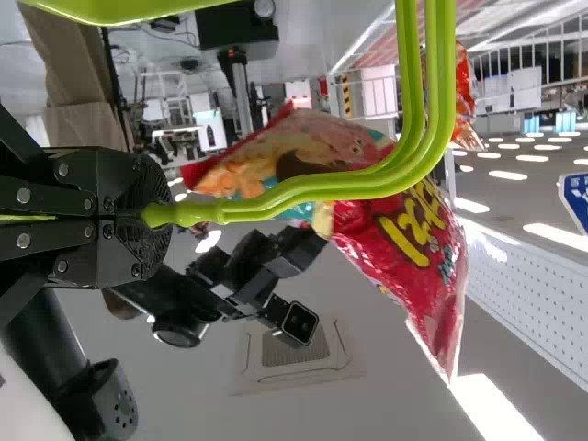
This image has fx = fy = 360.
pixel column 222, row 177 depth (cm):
24.8
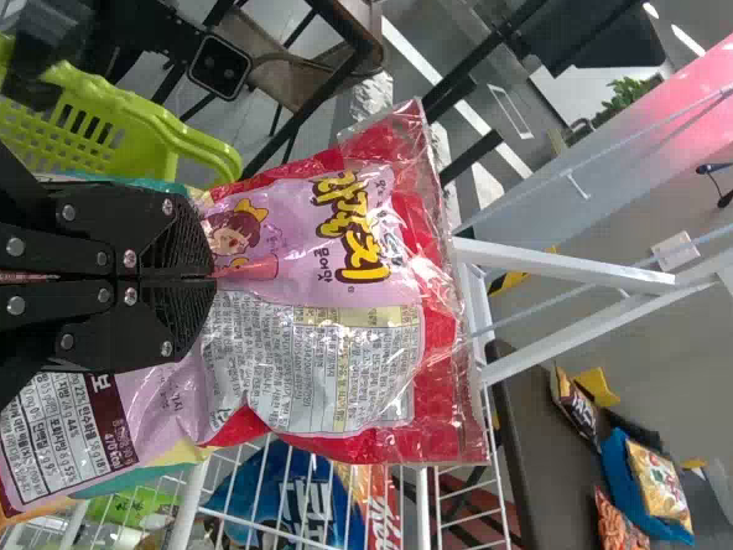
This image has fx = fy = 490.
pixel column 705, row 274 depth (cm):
40.7
